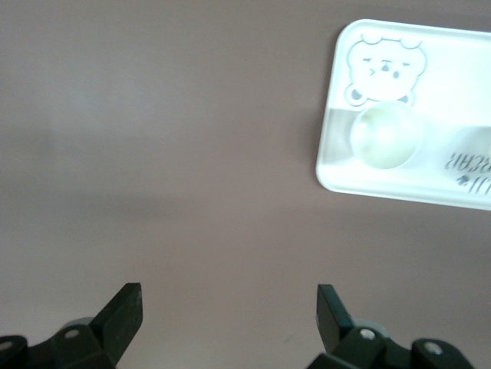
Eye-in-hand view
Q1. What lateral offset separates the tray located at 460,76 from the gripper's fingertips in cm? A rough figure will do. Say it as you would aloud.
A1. Right: twenty-nine centimetres

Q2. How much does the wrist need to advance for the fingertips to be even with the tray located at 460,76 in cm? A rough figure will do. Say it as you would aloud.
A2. Twenty-four centimetres

